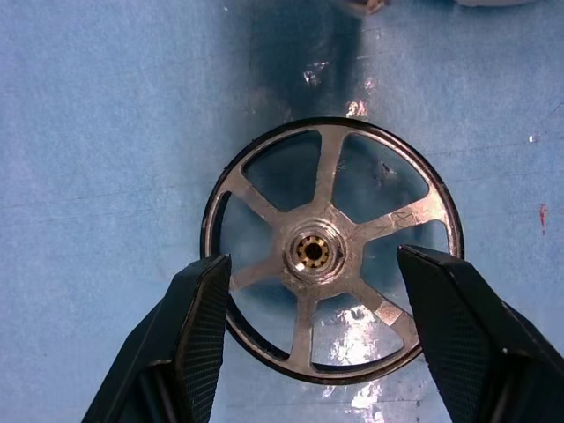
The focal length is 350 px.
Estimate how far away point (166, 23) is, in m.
0.125
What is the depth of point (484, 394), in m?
0.064
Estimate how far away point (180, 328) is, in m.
0.067
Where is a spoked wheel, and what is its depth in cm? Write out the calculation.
Position in the image: (318, 244)
Opposite edges: (274, 368), (379, 129)
Size in the image = √((379 − 274)² + (368 − 129)²) = 261 px
Actual size ≈ 9.0 cm
Depth = focal length × actual size ÷ size in the image = 350 × 9.0 ÷ 261 = 12.1 cm
